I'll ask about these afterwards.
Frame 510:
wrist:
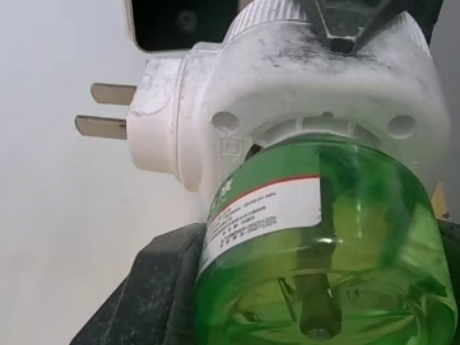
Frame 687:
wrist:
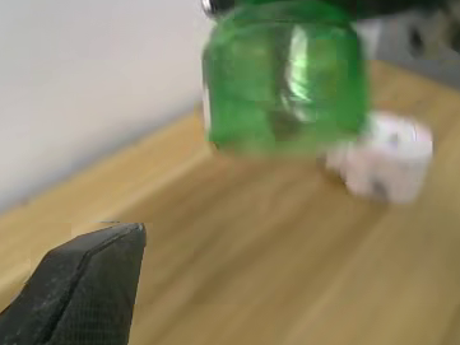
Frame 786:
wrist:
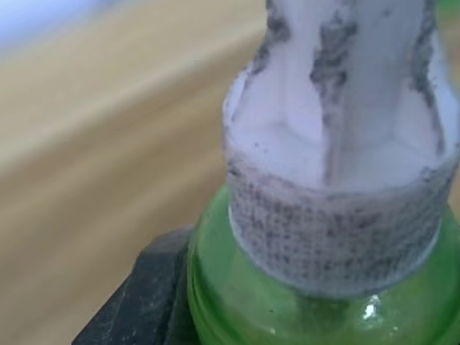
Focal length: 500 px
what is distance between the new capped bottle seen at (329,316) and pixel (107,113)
0.139 metres
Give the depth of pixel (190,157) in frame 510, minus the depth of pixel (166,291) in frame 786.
0.043 metres
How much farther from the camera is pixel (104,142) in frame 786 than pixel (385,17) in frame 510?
0.071 metres
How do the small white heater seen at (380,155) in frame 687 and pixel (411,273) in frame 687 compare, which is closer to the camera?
Pixel (411,273) in frame 687
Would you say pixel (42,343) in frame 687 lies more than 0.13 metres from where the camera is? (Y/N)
N
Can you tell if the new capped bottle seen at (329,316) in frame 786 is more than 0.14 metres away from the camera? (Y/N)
N
